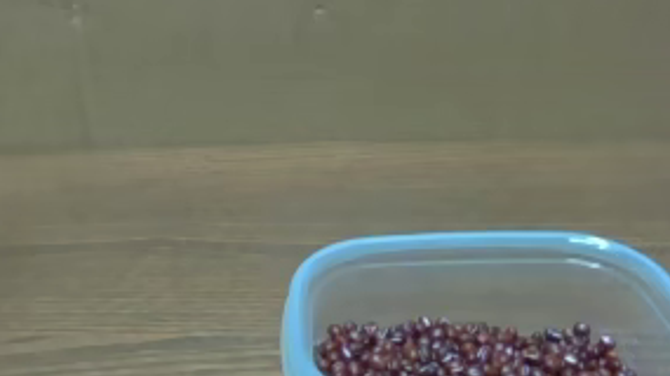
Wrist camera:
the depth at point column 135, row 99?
In this image, the depth of point column 135, row 99 is roughly 61.1 centimetres.
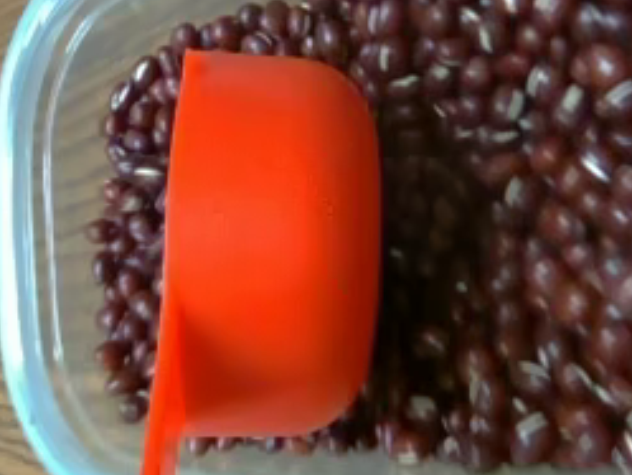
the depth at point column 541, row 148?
In this image, the depth of point column 541, row 148 is roughly 14.1 centimetres.
